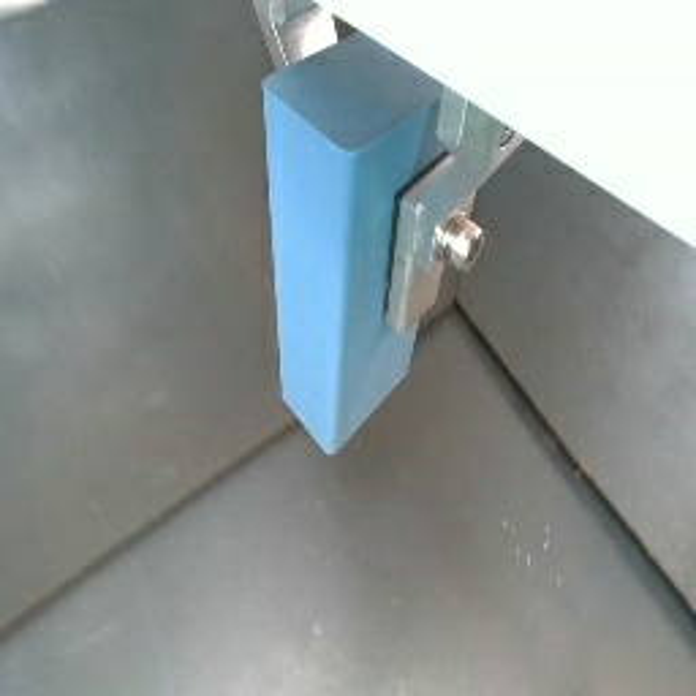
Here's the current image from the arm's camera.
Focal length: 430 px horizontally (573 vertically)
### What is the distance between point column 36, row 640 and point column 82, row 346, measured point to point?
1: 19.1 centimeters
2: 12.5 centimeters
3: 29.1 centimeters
2

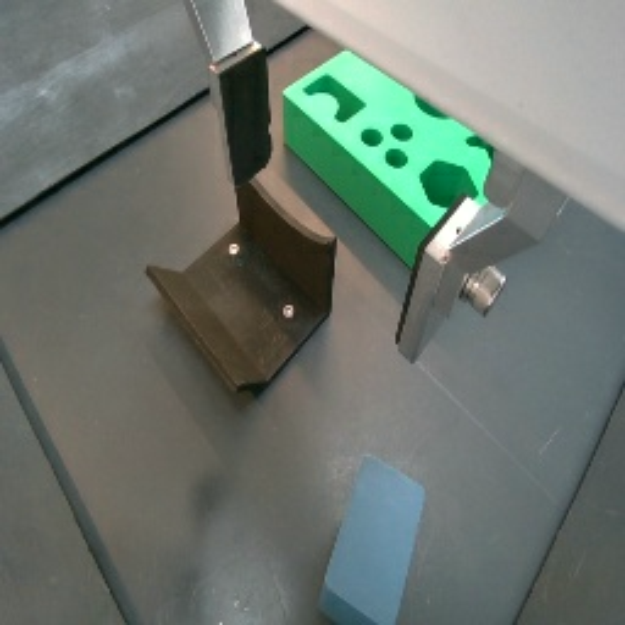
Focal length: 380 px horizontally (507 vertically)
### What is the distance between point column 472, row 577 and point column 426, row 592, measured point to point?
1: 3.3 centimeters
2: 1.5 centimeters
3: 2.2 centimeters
1

